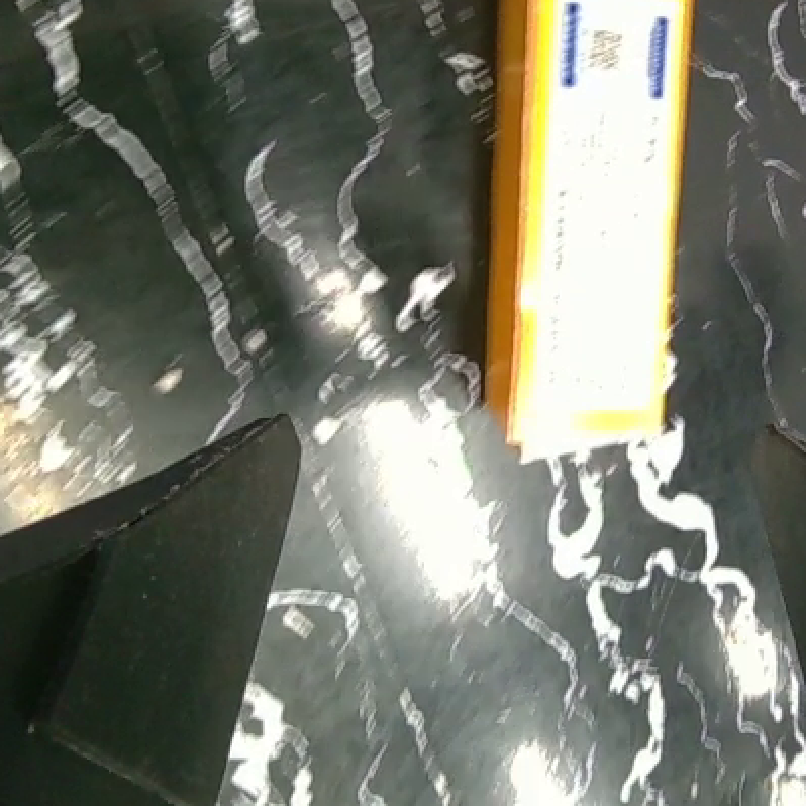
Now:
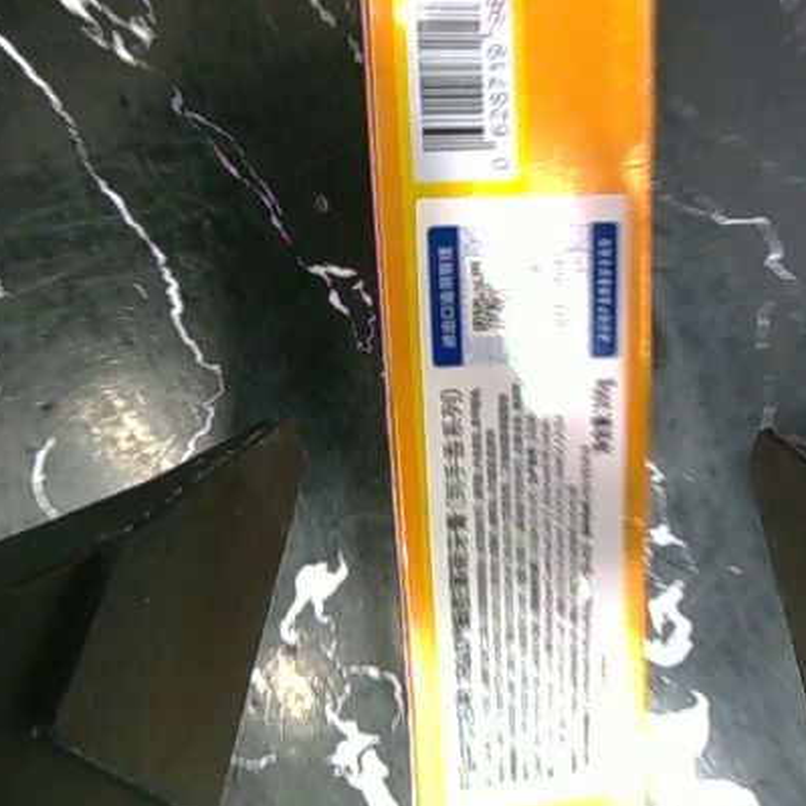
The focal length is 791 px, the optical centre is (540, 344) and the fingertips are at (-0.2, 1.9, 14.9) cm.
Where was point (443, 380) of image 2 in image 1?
[562, 96]
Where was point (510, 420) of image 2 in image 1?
[596, 133]
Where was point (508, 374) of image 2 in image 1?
[598, 101]
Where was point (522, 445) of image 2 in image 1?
[603, 149]
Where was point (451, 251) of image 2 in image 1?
[572, 17]
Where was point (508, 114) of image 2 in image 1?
out of view
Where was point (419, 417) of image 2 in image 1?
[546, 116]
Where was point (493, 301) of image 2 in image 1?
[594, 54]
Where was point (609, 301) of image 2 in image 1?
[659, 67]
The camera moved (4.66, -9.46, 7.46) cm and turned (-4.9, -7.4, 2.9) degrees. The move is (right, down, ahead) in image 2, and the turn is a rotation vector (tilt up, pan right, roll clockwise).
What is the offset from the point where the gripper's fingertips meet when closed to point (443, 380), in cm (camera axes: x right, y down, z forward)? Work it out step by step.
Match in image 1: (562, 96)
Lens distortion: small
Corrected for the turn = (562, 96) rotated by (4.9, 7.4, -2.9) degrees = (653, 13)
Parallax in y = 13 − 380 = -367 px
Pixels from centre = 13 − 344 = -331 px
Depth = (focal length × move down − pixels from centre × move ahead) / parallax = (791 × (-9.46) − (-331) × 7.46) / (-367) = (-7482.86 − (-2469.26)) / (-367) = -5013.6 / (-367) = 13.7 cm
Right of the camera = (x − centre x) × depth / focal length = (443 − 540) × 13.7 / 791 = -1.7 cm
Down from the camera = (y − centre y) × depth / focal length = (380 − 344) × 13.7 / 791 = 0.6 cm
From the fingertips = (right, down, depth) − fingertips = (-1.7, 0.6, 13.7) − (-0.2, 1.9, 14.9) = (-1.5, -1.3, -1.2) cm
Would the fingertips close on that exact spot? maybe
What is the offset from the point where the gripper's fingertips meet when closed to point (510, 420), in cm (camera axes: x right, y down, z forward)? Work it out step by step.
Match in image 1: (596, 133)
Lens distortion: small
Corrected for the turn = (596, 133) rotated by (4.9, 7.4, -2.9) degrees = (690, 49)
Parallax in y = 49 − 420 = -371 px
Pixels from centre = 49 − 344 = -295 px
Depth = (focal length × move down − pixels from centre × move ahead) / parallax = (791 × (-9.46) − (-295) × 7.46) / (-371) = (-7482.86 − (-2200.7)) / (-371) = -5282.16 / (-371) = 14.2 cm
Right of the camera = (x − centre x) × depth / focal length = (510 − 540) × 14.2 / 791 = -0.5 cm
Down from the camera = (y − centre y) × depth / focal length = (420 − 344) × 14.2 / 791 = 1.4 cm
From the fingertips = (right, down, depth) − fingertips = (-0.5, 1.4, 14.2) − (-0.2, 1.9, 14.9) = (-0.3, -0.5, -0.7) cm
Would the fingertips close on that exact spot? yes
